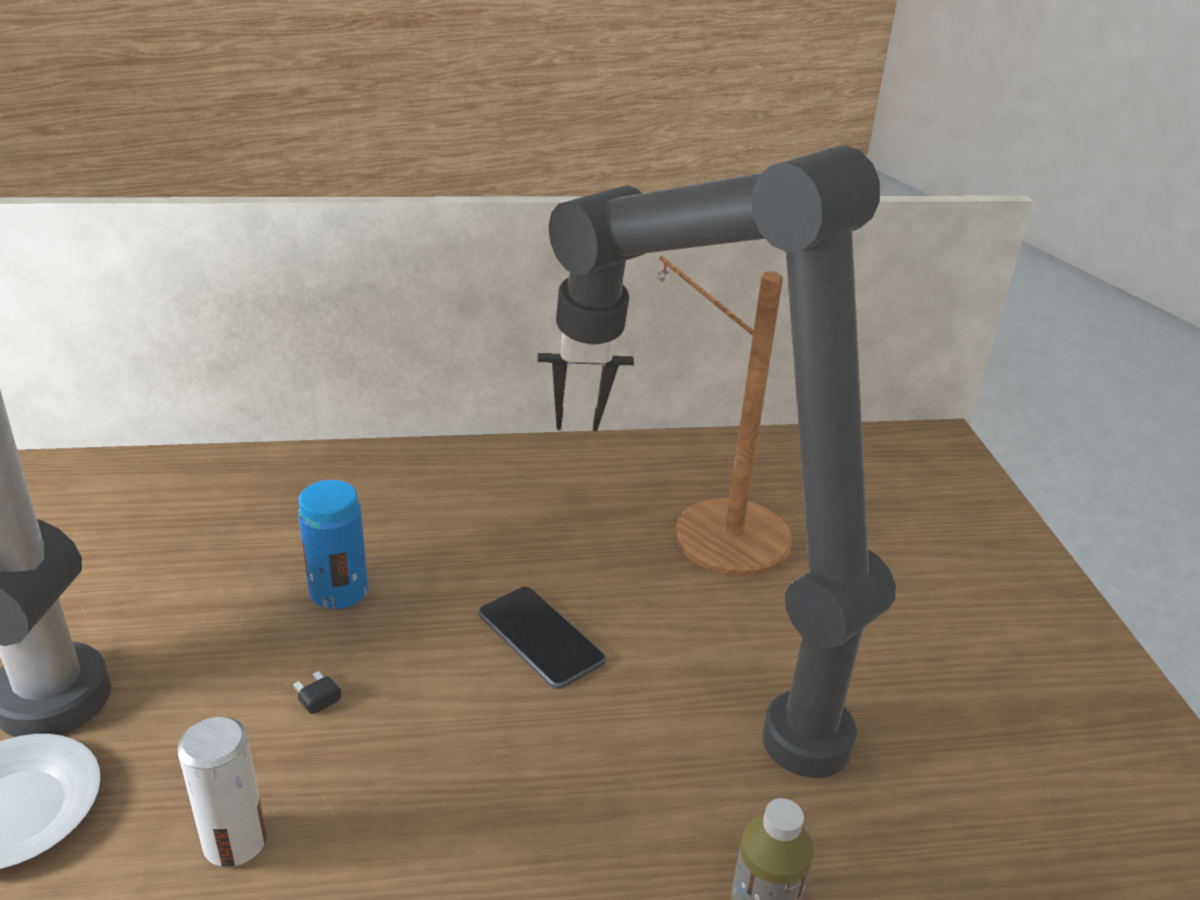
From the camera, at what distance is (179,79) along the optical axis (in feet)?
11.254

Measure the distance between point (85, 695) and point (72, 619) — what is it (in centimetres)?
16.0

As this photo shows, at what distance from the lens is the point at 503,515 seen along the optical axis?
133.5 centimetres

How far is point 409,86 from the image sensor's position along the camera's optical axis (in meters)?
3.793

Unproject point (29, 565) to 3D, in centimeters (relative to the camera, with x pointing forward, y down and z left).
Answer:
(93.5, 10.1, 50.1)

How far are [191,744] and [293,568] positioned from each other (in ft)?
1.306

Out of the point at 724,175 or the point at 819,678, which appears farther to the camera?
the point at 724,175

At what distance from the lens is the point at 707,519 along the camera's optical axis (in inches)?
52.18

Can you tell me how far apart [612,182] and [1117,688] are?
11.706 ft

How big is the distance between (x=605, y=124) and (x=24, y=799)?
3.703m

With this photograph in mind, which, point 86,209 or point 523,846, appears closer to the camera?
point 523,846

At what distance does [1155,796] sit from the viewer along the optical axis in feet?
3.341

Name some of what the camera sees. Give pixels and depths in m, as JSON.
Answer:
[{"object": "plug", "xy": [318, 693], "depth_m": 1.048}, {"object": "can", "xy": [223, 790], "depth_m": 0.851}]

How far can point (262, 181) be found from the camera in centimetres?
372.2

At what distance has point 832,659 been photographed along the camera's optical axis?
951 millimetres

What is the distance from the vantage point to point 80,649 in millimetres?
1062

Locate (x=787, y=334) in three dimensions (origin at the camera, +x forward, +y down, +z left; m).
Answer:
(1.464, -0.159, -0.258)

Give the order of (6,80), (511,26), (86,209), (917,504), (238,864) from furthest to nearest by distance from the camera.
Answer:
(511,26)
(6,80)
(917,504)
(86,209)
(238,864)
